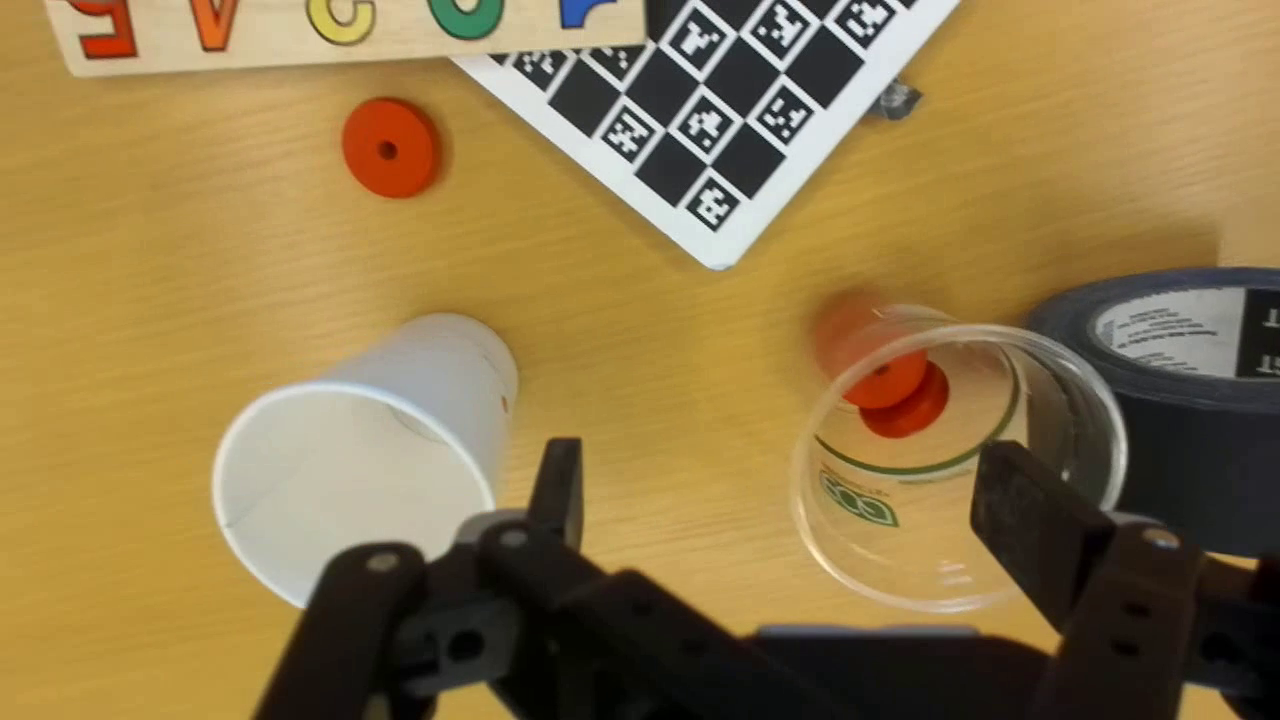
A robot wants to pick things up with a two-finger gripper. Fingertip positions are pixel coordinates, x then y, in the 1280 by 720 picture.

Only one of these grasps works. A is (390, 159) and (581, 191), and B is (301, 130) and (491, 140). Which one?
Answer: B

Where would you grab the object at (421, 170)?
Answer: [[299, 166], [499, 138]]

